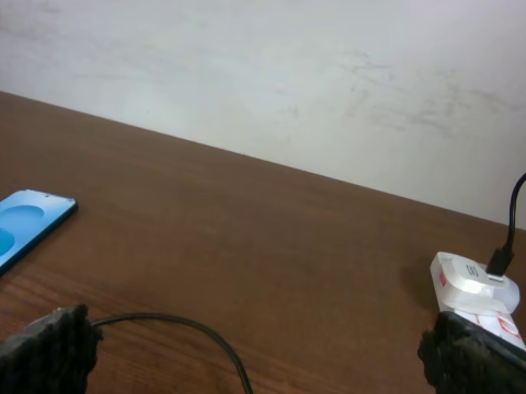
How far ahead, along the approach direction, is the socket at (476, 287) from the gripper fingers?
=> 7.7 inches
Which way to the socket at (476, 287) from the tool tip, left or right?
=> right
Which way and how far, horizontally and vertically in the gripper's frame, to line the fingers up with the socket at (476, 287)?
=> 7.8 inches to the right; 5.7 inches down
